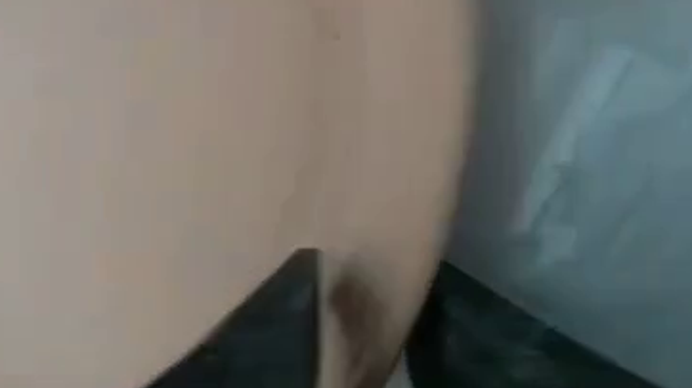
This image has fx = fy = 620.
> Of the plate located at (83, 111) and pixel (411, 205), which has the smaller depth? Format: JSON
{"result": "pixel (411, 205)"}
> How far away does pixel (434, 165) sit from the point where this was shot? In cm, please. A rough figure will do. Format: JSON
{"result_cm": 11}
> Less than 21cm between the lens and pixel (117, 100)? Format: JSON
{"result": true}
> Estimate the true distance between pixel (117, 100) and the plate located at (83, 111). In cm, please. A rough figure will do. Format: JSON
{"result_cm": 1}
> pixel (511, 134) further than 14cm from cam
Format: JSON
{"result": false}
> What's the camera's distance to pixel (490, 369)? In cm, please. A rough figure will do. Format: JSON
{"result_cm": 7}
